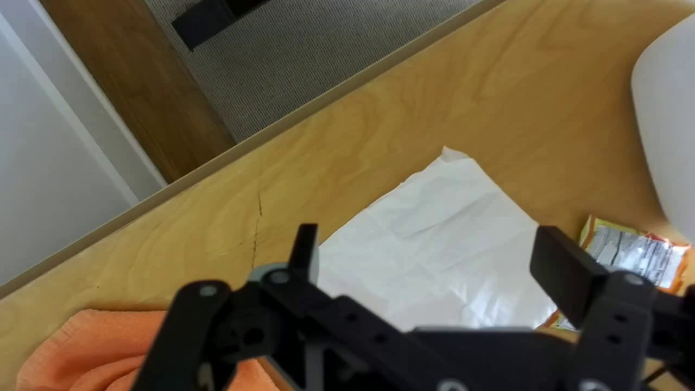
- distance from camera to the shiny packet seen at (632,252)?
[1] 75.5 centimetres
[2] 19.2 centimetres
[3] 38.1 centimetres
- [3] 38.1 centimetres
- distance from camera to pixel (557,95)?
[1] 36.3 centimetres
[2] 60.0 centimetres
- [1] 36.3 centimetres
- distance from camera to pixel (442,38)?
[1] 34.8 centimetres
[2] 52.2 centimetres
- [1] 34.8 centimetres
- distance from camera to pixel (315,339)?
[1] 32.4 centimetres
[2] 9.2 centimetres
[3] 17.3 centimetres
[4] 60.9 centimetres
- [2] 9.2 centimetres
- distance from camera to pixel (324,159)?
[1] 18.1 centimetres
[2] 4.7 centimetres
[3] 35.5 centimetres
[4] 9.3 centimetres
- [3] 35.5 centimetres
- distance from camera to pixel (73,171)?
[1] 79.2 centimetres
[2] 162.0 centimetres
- [1] 79.2 centimetres
